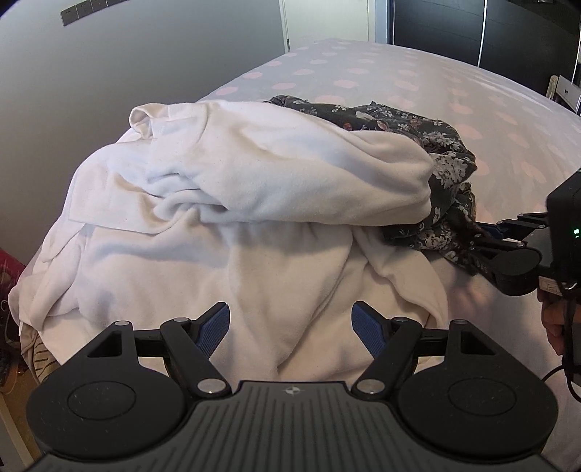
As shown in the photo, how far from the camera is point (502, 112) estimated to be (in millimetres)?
562

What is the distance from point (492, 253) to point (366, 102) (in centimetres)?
51.4

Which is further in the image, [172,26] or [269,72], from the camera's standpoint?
[172,26]

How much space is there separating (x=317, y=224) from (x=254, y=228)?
0.169ft

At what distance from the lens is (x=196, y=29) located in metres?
1.15

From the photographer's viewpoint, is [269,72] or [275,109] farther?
[269,72]

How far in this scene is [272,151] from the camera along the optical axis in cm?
18.3

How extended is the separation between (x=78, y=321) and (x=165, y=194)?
15.7 centimetres

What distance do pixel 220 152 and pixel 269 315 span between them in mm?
114

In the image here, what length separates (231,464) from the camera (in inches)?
1.46

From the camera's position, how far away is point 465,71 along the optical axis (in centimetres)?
79.6

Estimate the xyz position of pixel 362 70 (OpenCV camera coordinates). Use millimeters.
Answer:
(217, -554, 727)

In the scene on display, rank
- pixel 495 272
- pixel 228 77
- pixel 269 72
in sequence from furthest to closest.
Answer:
pixel 228 77 → pixel 269 72 → pixel 495 272

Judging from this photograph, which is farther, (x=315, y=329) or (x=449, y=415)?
(x=315, y=329)

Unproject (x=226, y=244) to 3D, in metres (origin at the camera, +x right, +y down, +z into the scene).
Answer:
(-0.048, 0.000, 0.188)

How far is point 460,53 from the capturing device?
1396 millimetres

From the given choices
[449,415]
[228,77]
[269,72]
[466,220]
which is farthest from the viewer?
[228,77]

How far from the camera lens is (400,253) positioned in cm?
25.0

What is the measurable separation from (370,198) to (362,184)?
1.2cm

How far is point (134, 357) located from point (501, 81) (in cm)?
140.9

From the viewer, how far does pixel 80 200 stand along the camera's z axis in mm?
173

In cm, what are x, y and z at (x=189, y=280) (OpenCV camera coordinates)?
(-7.2, 2.5, 17.9)

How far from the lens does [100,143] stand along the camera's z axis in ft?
3.37
